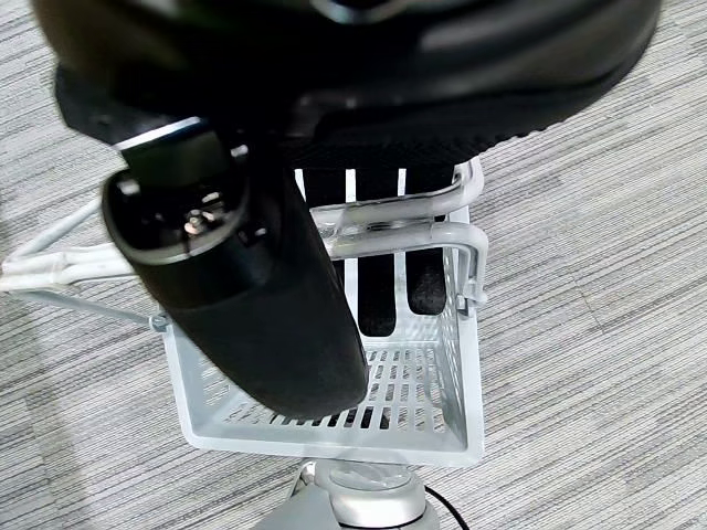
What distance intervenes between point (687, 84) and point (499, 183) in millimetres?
442

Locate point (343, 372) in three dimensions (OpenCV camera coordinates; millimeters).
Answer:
(-2, 23, 76)

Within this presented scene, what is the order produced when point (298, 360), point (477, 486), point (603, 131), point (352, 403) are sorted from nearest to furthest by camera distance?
point (298, 360) → point (352, 403) → point (477, 486) → point (603, 131)

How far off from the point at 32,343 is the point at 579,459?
3.142 ft

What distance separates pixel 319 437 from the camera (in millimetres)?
309

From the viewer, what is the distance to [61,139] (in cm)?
64.7

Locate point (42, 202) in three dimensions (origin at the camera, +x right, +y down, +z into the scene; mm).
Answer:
(-585, -134, 627)

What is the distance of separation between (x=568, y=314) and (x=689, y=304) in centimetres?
21.7

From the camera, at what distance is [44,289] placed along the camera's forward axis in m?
0.175

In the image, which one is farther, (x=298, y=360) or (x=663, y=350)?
(x=663, y=350)

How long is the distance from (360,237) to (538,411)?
1.923ft

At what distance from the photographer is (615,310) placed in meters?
0.580

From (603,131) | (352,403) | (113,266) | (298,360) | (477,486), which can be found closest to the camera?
(298,360)

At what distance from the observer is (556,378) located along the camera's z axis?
56.5cm

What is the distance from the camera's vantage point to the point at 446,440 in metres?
0.297

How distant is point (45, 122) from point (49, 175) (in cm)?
11.5

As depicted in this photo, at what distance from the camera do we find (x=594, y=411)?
0.555 meters

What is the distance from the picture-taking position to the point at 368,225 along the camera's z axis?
12.4 centimetres

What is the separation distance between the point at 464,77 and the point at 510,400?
621mm

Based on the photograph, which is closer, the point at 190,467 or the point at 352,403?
the point at 352,403

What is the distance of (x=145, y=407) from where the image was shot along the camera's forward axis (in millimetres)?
569

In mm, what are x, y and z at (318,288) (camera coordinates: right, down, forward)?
(-6, 3, 61)
